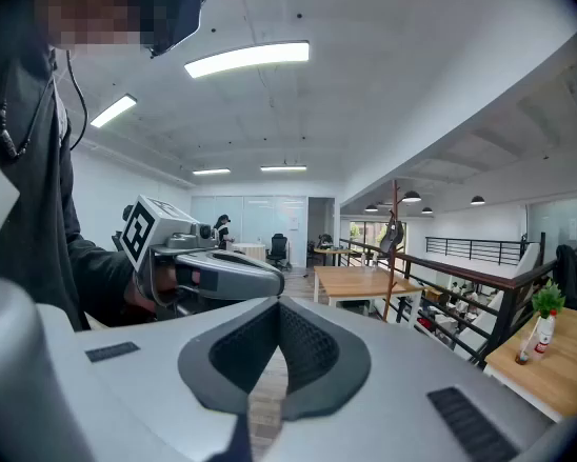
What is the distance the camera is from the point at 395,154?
1668 mm

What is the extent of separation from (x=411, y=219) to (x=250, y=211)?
6.835 meters

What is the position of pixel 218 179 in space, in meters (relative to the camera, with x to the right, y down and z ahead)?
(-2.355, -1.733, 4.902)

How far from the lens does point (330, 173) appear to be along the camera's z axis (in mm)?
4686

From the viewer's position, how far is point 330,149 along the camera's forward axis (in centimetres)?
386.3

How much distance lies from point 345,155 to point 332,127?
1110 millimetres

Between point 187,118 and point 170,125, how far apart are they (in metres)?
0.597

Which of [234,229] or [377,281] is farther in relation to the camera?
[234,229]

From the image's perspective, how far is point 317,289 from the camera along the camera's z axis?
6.824 ft

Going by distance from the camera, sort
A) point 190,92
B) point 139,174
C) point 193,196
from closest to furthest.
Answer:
point 190,92 < point 139,174 < point 193,196

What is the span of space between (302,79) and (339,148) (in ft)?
7.379

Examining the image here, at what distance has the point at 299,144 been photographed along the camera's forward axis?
3850mm

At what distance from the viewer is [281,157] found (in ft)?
14.538

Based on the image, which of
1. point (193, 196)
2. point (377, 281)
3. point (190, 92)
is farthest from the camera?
point (193, 196)

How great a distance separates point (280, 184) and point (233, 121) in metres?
2.302

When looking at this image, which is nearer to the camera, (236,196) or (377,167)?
(377,167)

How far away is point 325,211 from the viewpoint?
595.2 centimetres

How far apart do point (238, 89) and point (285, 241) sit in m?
3.725

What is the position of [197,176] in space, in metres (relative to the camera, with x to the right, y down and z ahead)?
(-3.230, -1.933, 4.958)

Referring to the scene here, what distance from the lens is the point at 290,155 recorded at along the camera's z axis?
436.3cm

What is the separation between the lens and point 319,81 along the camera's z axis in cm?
189.3

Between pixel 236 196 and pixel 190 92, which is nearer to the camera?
pixel 190 92

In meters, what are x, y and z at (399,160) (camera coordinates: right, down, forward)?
(1.333, -0.825, 1.583)
